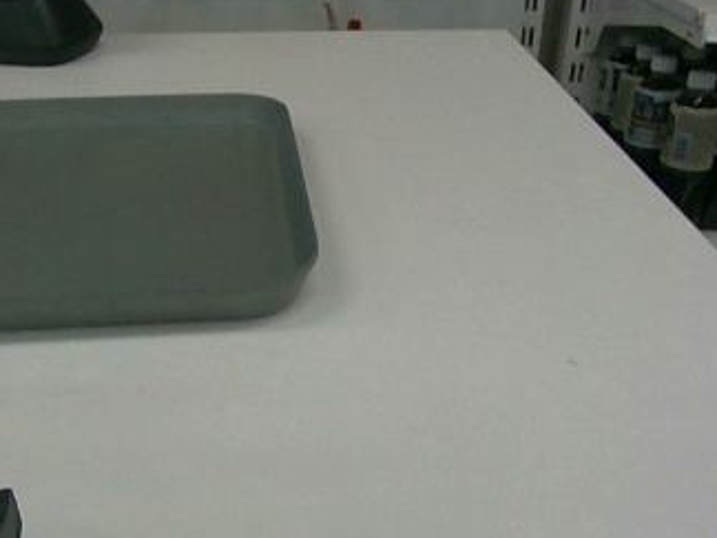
Find how much deeper pixel (282,266) is than pixel (268,494) in this image. (in centimeters) Number only.
13.4
does the camera sit more than 18 cm from pixel (158,222)
yes
I need to know if pixel (291,381) is closer than 58 cm to the camera.
yes
How far off is pixel (638,58) from whoever took this picture (centimeters)? Number only.
122.9
Pixel (291,381) to pixel (399,262), how far (centimeters)? Number only.
10.8
Give me the depth of pixel (399,262). (in centimeters) Number only.
40.8
Find the distance between pixel (262,461) and the camera. (in centimeters) Number only.
27.8
I need the actual distance from pixel (268,494) to pixel (638,58), not the on-screen one. (in centimeters) Number only.
110.3
